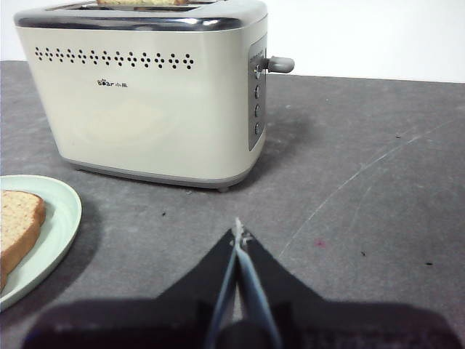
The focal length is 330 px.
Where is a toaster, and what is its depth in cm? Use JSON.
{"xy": [152, 91], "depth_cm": 30.4}
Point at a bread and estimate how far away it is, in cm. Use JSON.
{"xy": [23, 209], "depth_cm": 31.4}
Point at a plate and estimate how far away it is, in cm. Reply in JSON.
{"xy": [63, 209], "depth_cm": 32.9}
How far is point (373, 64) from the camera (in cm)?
69.0
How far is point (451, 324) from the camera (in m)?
0.230
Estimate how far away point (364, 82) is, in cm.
68.4
